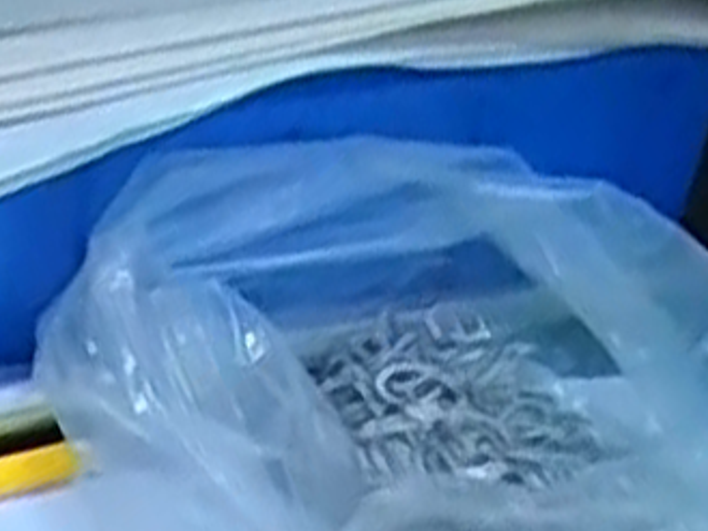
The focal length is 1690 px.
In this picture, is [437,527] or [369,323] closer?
[437,527]

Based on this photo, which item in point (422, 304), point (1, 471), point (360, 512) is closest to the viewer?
point (360, 512)

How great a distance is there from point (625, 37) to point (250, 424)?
14.5 centimetres

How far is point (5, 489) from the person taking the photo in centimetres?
39.7

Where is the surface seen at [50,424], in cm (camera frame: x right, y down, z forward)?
(-7.2, 3.8, 39.7)

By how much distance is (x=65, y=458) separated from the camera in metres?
0.398

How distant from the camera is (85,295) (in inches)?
14.38

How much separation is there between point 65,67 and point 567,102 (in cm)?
14.2

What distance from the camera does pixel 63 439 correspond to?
401 mm

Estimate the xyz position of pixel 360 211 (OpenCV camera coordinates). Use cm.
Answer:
(0.2, -1.3, 40.8)

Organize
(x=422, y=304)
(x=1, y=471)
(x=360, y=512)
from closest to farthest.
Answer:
(x=360, y=512) < (x=1, y=471) < (x=422, y=304)

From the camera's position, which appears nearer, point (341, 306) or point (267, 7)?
point (267, 7)

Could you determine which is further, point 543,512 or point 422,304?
point 422,304

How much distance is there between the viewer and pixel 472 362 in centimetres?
42.4

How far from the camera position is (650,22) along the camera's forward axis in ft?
1.400

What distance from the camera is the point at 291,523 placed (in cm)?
36.2

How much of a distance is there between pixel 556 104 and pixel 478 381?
7.7 cm

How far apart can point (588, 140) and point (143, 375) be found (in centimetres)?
16.2

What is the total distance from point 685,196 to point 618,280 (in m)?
0.089

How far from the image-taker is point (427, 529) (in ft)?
1.200

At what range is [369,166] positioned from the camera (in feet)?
1.315

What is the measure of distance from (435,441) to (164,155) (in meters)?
0.090

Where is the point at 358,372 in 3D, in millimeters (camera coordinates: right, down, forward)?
(1, 26, 413)
